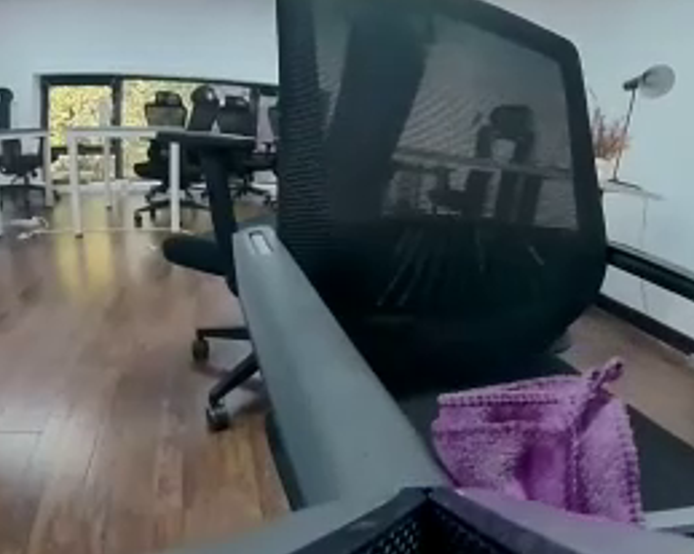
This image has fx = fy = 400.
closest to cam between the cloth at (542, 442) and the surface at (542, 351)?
The cloth at (542, 442) is in front.

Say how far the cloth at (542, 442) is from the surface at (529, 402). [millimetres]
Roughly 15 millimetres in a straight line.

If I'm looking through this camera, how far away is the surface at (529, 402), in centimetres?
The depth is 12.6 centimetres.

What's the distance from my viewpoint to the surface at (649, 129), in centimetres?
About 177.5 centimetres from the camera.

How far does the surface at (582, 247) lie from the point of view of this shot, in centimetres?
I'd say 52.1 centimetres.

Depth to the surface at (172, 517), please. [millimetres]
The camera is 759 millimetres from the surface at (172, 517).

